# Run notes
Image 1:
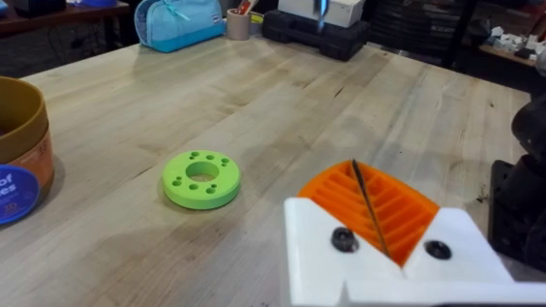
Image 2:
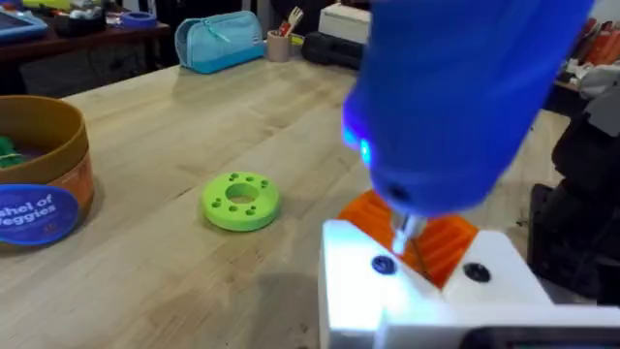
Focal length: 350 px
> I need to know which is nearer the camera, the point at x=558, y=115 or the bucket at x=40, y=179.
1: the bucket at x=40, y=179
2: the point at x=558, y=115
1
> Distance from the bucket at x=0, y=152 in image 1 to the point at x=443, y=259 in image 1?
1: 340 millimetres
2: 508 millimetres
1
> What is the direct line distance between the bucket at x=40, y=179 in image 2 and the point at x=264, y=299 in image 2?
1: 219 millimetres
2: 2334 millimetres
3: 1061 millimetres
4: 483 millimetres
1
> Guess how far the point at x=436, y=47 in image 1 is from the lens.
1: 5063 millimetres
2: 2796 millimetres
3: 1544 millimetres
3
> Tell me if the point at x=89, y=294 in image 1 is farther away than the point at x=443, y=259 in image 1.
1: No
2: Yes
2
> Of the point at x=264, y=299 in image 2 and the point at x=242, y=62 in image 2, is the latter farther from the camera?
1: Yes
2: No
1
